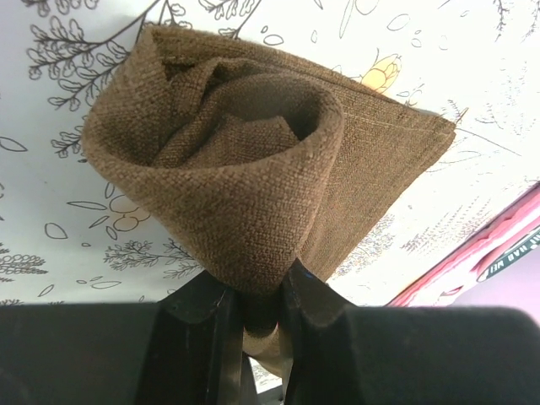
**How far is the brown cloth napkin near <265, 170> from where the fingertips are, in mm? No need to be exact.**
73 millimeters

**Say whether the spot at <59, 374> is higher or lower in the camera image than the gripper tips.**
lower

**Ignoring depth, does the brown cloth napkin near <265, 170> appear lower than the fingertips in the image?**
no

